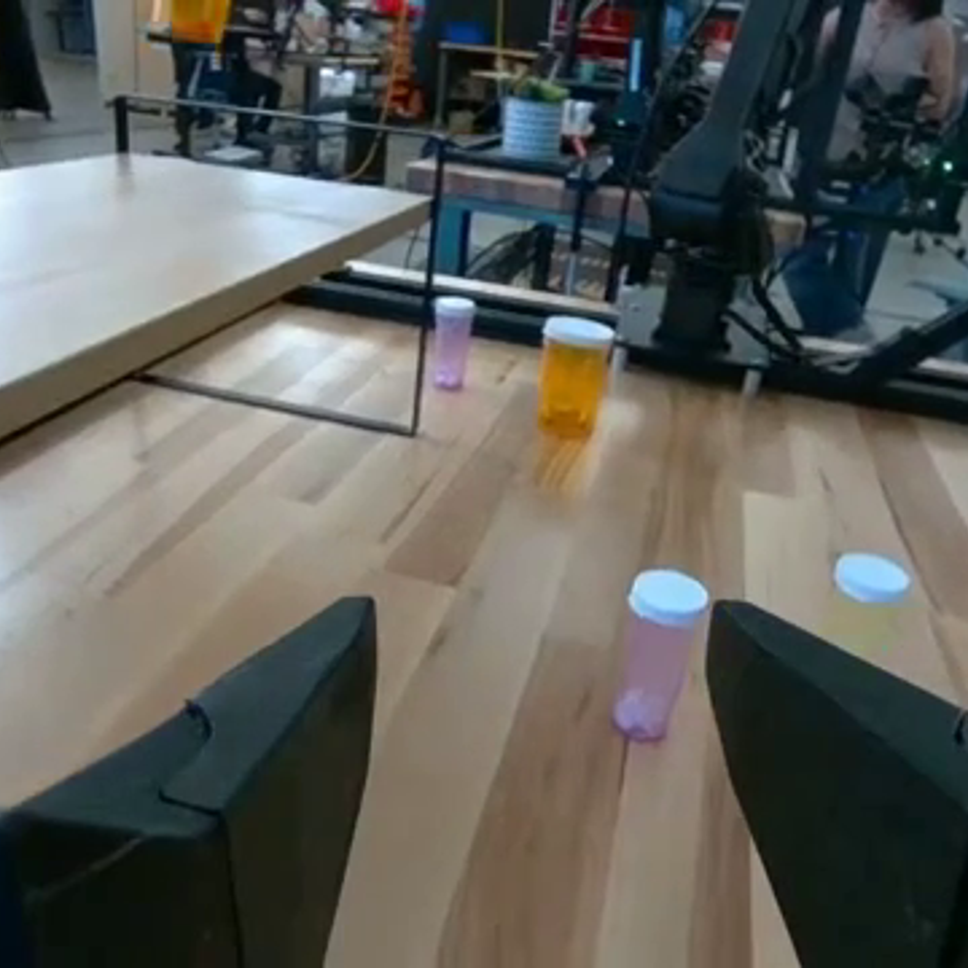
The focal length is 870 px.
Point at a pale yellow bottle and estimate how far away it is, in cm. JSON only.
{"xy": [869, 579], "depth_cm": 33.1}
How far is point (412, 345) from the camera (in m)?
0.71
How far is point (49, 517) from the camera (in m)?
0.42
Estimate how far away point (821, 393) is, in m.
0.70
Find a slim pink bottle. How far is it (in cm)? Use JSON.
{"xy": [453, 310], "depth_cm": 60.5}
